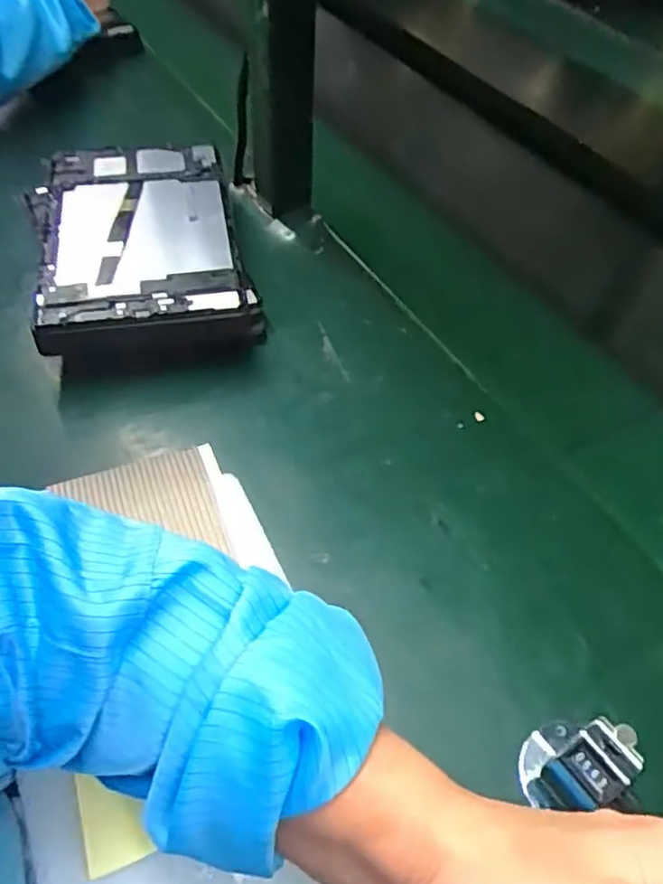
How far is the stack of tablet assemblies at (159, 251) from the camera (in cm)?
53.8
